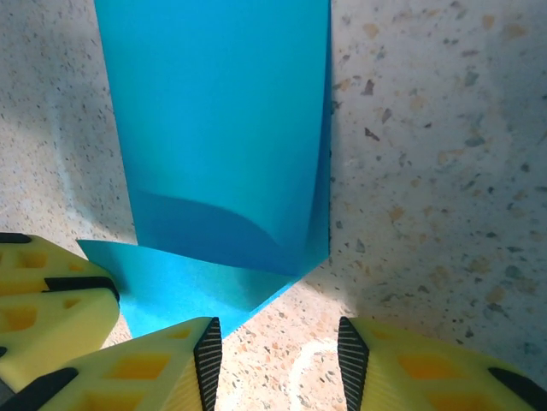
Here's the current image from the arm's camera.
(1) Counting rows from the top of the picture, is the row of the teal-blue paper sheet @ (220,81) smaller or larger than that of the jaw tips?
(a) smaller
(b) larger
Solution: (a) smaller
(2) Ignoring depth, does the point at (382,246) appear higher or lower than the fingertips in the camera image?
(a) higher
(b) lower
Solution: (a) higher
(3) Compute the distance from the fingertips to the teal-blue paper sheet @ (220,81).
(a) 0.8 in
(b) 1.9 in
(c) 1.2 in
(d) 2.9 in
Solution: (d) 2.9 in
